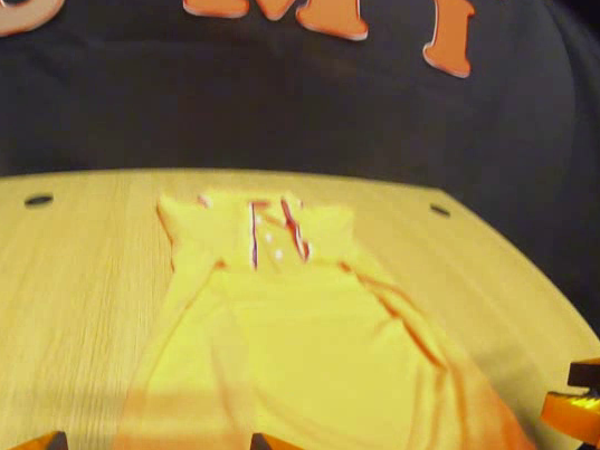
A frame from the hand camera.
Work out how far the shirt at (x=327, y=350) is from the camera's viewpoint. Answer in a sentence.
In this image, the depth of the shirt at (x=327, y=350) is roughly 319 mm.
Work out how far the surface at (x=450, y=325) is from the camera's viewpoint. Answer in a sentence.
In this image, the depth of the surface at (x=450, y=325) is roughly 416 mm.
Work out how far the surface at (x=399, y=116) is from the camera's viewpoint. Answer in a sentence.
In this image, the depth of the surface at (x=399, y=116) is roughly 823 mm.
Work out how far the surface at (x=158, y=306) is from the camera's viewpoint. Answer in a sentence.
In this image, the depth of the surface at (x=158, y=306) is roughly 328 mm.
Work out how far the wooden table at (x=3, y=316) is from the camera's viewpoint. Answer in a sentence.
In this image, the depth of the wooden table at (x=3, y=316) is roughly 250 mm.
